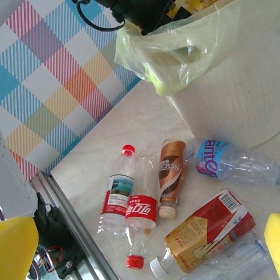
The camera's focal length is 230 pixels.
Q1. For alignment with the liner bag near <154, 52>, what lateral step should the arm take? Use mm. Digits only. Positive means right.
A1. +8

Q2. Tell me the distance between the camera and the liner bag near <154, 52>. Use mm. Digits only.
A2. 311

